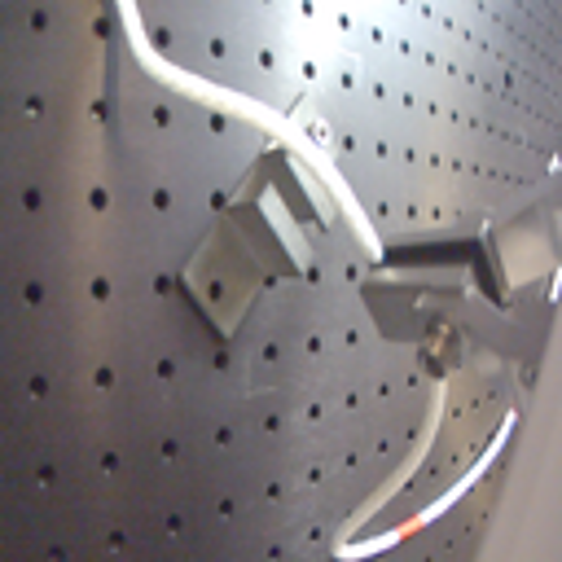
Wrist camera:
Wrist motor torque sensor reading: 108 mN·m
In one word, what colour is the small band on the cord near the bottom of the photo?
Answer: Orange
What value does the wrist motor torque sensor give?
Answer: 108 mN·m
Determine whether the grey angled bracket fixture seen at column 252, row 248 or the point at column 76, row 379 is closer to the camera.
Answer: the point at column 76, row 379
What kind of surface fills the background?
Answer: It is a grey metal panel covered in rows of small round holes.
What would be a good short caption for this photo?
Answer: Angled metal fixtures and pale cords in front of a perforated metal panel.
Tell me how far it is between the grey angled bracket fixture seen at column 252, row 248 and the point at column 138, row 116. (Unit: centimeters)
Answer: about 6.1 centimetres
